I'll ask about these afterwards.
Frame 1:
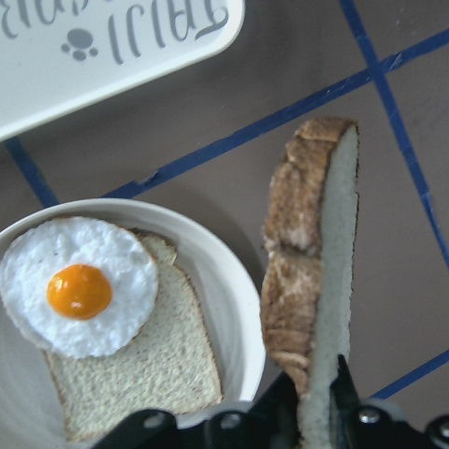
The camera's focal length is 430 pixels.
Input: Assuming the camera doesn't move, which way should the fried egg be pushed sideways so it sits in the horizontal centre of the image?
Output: right
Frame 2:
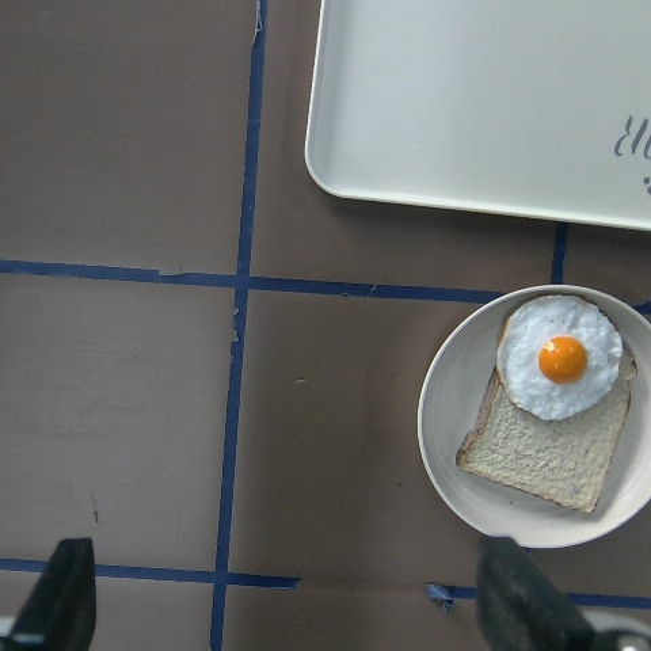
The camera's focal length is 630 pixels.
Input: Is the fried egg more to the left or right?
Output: right
